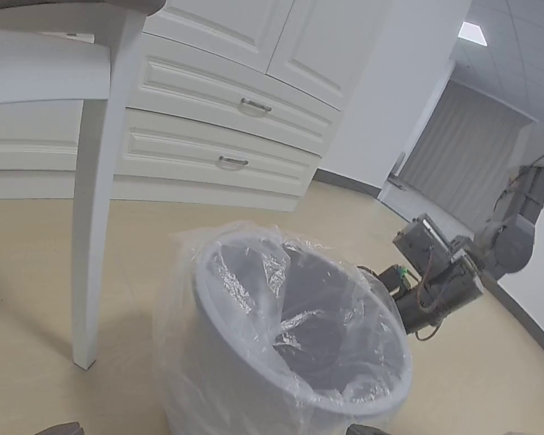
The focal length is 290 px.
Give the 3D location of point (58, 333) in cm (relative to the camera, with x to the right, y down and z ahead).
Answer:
(-31.7, 16.3, 33.2)

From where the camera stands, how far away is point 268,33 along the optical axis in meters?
0.780

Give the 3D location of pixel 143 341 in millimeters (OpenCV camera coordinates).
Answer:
(-201, 193, 398)

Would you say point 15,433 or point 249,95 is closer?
point 15,433

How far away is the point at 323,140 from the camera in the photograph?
3.698 feet

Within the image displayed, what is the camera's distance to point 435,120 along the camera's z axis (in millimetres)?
5763

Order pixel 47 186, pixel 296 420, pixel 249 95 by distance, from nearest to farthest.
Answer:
pixel 296 420, pixel 47 186, pixel 249 95

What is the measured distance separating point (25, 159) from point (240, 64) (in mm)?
603

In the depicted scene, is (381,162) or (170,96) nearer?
(170,96)

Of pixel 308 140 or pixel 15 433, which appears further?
pixel 308 140

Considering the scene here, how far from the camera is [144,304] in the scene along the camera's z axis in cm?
47.1

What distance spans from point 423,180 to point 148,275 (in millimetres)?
6571

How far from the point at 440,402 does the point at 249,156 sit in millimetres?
893

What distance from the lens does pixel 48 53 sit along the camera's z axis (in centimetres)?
12.6

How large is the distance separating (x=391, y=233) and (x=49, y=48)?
1.894m

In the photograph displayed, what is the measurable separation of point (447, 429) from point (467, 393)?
227 mm

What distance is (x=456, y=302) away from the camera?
0.330 m

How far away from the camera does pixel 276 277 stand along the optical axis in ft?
1.100

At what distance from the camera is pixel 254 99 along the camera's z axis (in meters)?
0.856

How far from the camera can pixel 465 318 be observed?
116.7cm

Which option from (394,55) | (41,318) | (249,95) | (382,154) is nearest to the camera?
(41,318)

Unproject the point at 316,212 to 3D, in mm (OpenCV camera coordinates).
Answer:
(214, -27, 1434)

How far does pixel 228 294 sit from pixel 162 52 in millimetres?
654
